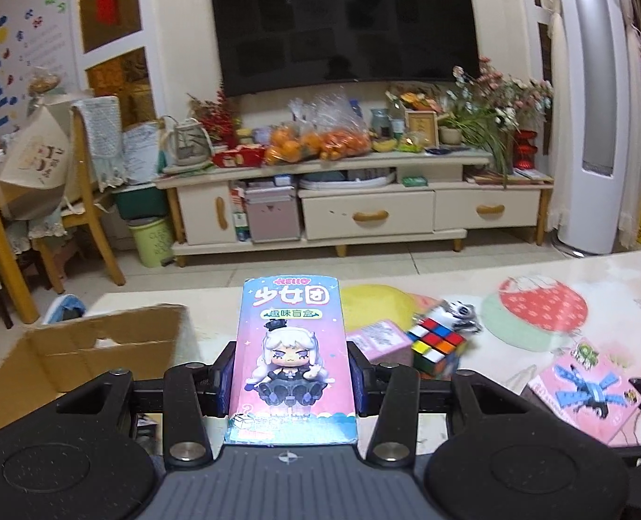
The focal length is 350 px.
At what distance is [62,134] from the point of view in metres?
1.048

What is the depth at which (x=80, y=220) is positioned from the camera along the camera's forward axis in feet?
4.132

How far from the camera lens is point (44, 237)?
126.9cm

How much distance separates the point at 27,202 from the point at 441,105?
188.4 centimetres

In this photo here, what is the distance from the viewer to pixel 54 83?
4.084 feet

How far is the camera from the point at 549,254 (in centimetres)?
135.1

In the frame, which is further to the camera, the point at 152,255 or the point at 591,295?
the point at 152,255

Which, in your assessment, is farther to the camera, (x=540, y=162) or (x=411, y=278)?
(x=540, y=162)

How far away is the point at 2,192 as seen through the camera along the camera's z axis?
3.164ft

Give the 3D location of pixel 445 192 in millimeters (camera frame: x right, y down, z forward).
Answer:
(495, -266, 1316)

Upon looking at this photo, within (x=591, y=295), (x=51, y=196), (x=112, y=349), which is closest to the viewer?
(x=112, y=349)

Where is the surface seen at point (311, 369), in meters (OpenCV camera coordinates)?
(-0.003, 0.035, 0.109)

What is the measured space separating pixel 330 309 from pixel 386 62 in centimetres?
150.0

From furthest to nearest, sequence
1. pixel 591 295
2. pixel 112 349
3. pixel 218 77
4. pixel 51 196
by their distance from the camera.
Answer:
pixel 218 77
pixel 51 196
pixel 591 295
pixel 112 349

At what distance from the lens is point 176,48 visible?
133.0 cm

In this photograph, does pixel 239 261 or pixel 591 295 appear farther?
pixel 239 261

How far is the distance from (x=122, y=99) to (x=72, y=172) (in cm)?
52.6

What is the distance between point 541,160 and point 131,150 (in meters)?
1.992

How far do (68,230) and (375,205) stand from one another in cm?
147.5

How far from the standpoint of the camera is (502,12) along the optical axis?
1184 millimetres

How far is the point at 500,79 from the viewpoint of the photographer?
4.270 ft

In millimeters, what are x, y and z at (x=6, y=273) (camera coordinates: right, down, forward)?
(-1327, 48, 1050)

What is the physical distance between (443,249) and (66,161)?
64.39 inches
